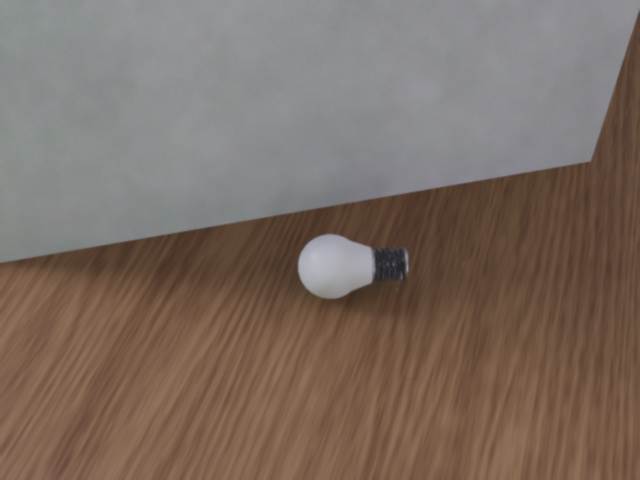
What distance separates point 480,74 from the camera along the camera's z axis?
1.019 feet

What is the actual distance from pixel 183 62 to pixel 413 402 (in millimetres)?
125

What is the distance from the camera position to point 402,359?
0.290 metres

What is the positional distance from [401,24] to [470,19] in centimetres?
2.4

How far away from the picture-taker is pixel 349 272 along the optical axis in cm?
29.4

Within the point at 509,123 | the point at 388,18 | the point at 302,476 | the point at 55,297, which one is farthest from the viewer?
the point at 509,123

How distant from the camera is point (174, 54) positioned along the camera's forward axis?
0.273 m

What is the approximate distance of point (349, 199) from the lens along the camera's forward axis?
1.108ft

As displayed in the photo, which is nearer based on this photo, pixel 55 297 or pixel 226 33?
pixel 226 33

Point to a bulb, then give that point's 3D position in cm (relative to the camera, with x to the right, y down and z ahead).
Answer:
(348, 265), at (0.9, 0.8, 29.3)

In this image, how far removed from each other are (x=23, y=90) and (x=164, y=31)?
45 millimetres

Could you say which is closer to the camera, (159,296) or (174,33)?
(174,33)

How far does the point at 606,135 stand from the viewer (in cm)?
36.9

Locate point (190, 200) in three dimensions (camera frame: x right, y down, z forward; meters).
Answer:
(-0.045, -0.014, 0.317)

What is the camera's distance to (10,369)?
28.4 centimetres

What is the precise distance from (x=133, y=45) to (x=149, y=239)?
81 millimetres

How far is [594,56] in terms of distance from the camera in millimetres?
318

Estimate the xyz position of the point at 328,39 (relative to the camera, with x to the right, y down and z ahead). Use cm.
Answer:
(0.3, -6.3, 28.3)
